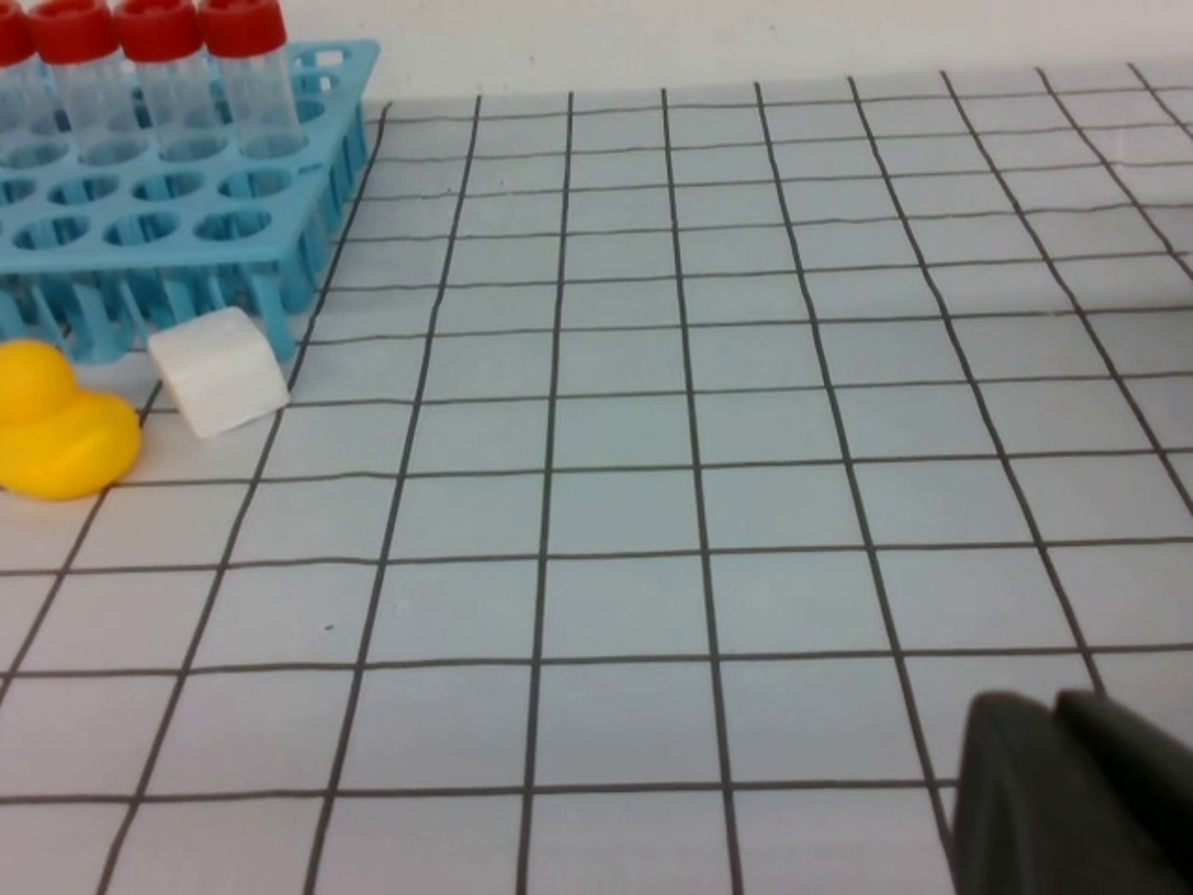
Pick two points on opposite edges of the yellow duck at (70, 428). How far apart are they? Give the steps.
Actual span ≈ 3.9 cm
Edges: (70, 370), (70, 498)
Span in the image = 498 - 370 = 128 px
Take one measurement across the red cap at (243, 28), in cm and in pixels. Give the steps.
Actual span ≈ 2.7 cm
Edges: (202, 28), (284, 28)
Span in the image = 284 - 202 = 82 px
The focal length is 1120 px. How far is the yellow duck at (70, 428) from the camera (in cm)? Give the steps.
Depth = focal length * actual span / span in the image = 1120 * 3.9 / 128 = 34.1 cm
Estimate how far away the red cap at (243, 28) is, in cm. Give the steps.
Depth = focal length * actual span / span in the image = 1120 * 2.7 / 82 = 36.9 cm
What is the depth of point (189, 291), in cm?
38.3
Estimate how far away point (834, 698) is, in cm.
28.0
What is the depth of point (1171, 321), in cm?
39.8
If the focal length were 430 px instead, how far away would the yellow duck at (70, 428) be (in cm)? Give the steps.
Depth = focal length * actual span / span in the image = 430 * 3.9 / 128 = 13.1 cm
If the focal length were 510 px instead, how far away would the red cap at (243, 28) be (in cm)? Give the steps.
Depth = focal length * actual span / span in the image = 510 * 2.7 / 82 = 16.8 cm
